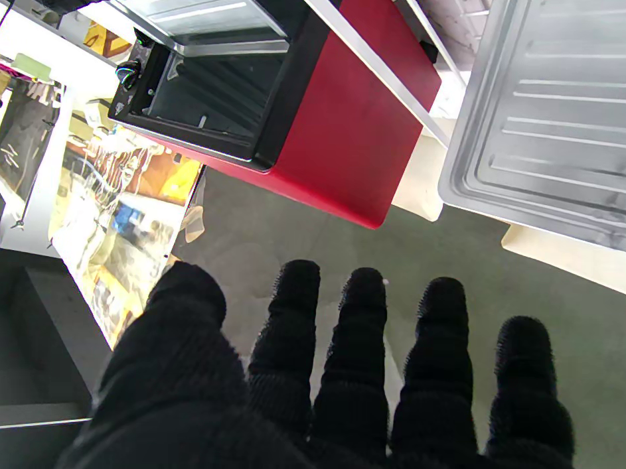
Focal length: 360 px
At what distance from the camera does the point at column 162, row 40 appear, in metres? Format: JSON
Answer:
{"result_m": 0.43}
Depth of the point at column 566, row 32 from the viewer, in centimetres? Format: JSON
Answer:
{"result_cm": 19}
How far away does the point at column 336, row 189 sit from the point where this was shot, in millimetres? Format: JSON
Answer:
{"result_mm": 327}
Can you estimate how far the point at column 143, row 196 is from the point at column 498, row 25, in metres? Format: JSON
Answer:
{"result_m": 1.86}
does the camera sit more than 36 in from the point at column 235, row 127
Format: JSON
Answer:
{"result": false}
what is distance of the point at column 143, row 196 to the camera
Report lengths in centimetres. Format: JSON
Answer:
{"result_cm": 183}
